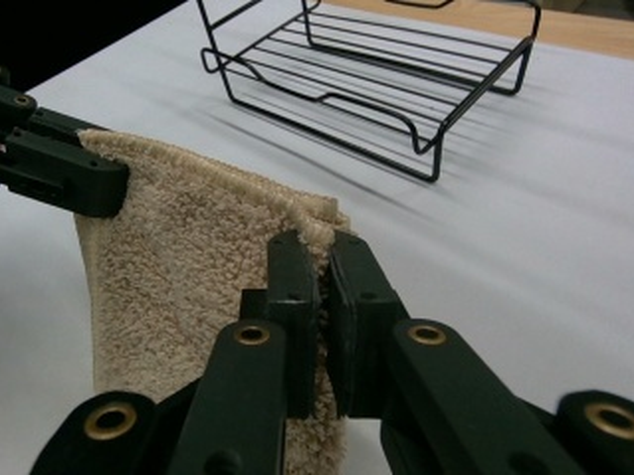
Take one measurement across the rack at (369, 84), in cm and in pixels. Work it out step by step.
Actual size: about 23.5 cm
Opposite edges: (226, 91), (516, 91)
Size in pixels = 516 - 226 = 290 px
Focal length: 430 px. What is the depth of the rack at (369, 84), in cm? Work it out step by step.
Depth = focal length * actual size / size in pixels = 430 * 23.5 / 290 = 34.8 cm
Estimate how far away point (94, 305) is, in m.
0.176
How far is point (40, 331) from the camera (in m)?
0.254
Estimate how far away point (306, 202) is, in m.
0.126
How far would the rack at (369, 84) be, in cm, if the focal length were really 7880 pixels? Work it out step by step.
Depth = focal length * actual size / size in pixels = 7880 * 23.5 / 290 = 638.6 cm
